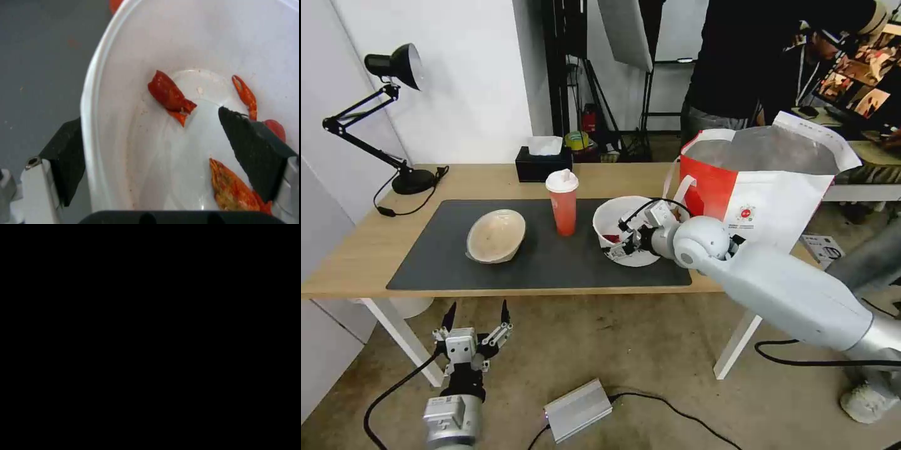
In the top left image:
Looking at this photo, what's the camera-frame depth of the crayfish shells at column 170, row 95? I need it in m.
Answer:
0.169 meters
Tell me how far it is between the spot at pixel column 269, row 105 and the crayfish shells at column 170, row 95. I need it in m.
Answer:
0.125 meters
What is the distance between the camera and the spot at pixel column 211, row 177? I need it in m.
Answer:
0.171 meters
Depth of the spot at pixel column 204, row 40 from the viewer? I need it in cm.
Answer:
18.2 centimeters
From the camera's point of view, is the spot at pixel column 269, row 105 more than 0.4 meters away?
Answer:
no
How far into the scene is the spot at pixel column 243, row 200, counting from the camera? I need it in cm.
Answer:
13.8 centimeters
